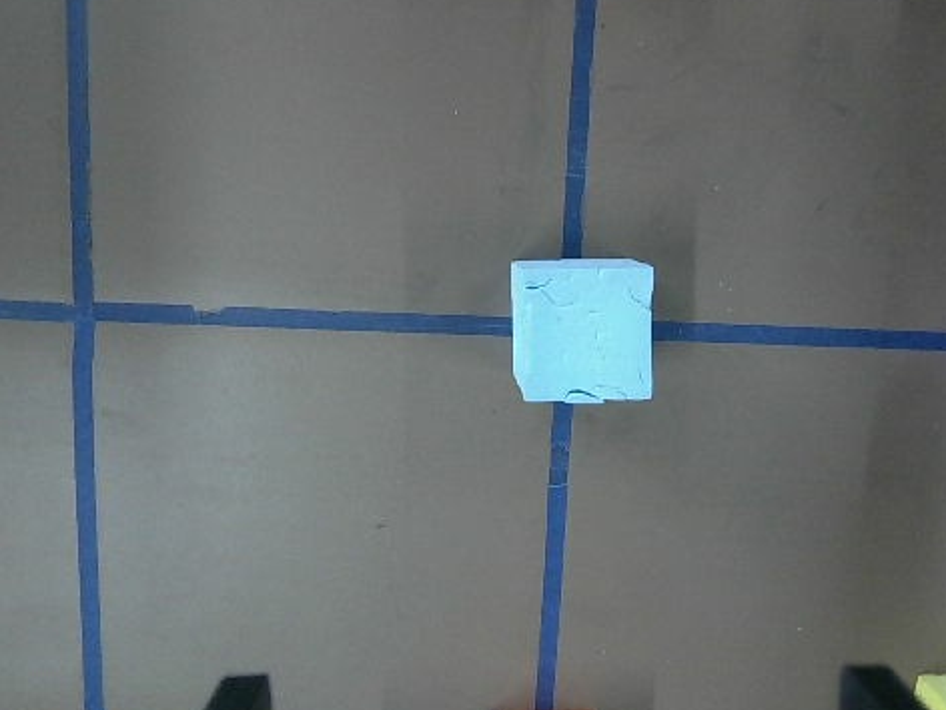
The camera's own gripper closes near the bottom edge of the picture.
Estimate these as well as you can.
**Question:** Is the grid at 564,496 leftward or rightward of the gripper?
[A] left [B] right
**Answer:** [B]

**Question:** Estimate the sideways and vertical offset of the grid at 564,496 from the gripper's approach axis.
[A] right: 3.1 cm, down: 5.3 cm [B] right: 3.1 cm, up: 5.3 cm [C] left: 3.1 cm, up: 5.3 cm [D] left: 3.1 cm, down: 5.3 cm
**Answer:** [A]

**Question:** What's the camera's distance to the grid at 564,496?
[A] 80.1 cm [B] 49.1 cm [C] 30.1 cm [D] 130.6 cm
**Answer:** [B]

